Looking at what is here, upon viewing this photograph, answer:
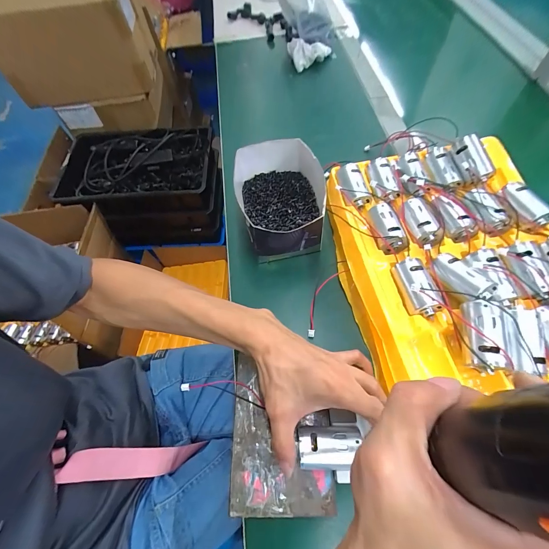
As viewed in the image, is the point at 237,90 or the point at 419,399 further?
the point at 237,90

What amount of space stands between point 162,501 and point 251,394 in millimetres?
181

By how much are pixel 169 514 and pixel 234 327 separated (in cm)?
25.7

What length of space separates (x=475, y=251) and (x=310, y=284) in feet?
0.714

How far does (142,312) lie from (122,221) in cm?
65.4

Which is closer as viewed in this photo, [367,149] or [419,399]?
[419,399]

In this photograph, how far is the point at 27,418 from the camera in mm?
246

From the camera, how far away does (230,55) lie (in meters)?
0.707

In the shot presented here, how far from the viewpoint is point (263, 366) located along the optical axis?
0.264 m

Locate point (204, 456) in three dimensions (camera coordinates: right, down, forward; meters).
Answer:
(-0.098, 0.252, 0.396)

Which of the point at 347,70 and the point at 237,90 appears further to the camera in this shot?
the point at 237,90

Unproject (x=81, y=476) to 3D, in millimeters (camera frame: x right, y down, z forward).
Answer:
(-211, 220, 311)

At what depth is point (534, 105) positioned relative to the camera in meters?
0.647

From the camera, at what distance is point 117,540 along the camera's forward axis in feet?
1.048

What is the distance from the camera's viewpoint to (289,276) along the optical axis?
439 mm

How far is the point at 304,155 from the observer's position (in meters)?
0.393

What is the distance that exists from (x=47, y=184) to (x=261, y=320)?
4.210ft

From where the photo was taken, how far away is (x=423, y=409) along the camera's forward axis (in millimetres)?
117

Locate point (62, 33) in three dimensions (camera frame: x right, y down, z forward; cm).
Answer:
(-48.7, -55.3, 65.5)

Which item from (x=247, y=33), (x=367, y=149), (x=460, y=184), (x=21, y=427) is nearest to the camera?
(x=21, y=427)

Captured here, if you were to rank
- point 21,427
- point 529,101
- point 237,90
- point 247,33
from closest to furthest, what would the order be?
point 21,427 < point 529,101 < point 247,33 < point 237,90

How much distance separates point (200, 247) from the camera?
3.108ft

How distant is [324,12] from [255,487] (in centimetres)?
80.5
